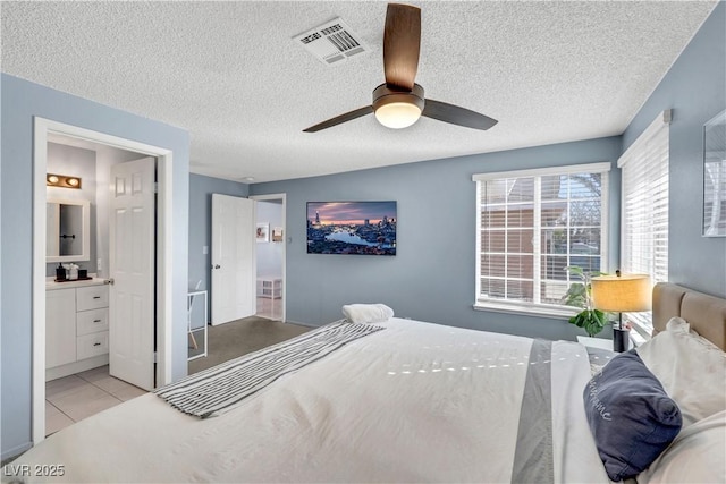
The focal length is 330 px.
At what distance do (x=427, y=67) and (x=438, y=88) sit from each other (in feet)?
0.97

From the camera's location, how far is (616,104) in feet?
8.29

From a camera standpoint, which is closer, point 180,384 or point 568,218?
point 180,384

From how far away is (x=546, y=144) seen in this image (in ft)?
11.6

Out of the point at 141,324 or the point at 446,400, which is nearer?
the point at 446,400

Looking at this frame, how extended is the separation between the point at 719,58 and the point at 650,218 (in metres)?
1.28

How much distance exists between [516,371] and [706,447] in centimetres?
102

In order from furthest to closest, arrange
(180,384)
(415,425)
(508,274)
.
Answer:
(508,274) → (180,384) → (415,425)

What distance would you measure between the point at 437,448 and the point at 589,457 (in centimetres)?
50

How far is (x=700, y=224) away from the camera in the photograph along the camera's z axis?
158cm

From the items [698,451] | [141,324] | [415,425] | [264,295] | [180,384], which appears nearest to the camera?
[698,451]

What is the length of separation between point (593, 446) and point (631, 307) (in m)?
1.37

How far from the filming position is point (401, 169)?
454cm

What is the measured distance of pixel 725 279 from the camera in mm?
1378

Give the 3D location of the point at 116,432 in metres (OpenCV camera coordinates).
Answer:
(-0.92, 0.71, 1.24)

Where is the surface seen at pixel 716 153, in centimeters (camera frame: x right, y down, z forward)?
(149, -37, 141)

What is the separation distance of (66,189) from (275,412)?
3.99 metres

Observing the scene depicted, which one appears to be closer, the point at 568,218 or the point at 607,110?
the point at 607,110

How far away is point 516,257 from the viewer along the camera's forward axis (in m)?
3.84

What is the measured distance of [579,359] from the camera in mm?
2035

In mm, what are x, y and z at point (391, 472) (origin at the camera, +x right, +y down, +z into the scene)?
(91, 724, 1051)

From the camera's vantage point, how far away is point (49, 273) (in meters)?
3.75

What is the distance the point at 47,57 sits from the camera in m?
1.91
